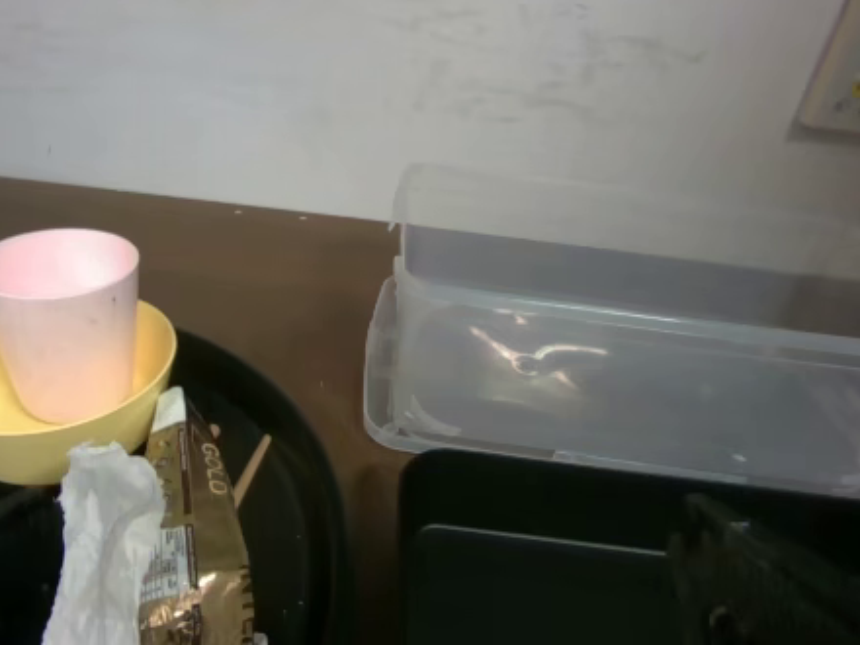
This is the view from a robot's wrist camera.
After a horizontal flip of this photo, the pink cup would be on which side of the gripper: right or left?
right

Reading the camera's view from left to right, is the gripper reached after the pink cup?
yes

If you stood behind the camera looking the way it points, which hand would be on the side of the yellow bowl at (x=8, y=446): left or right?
left

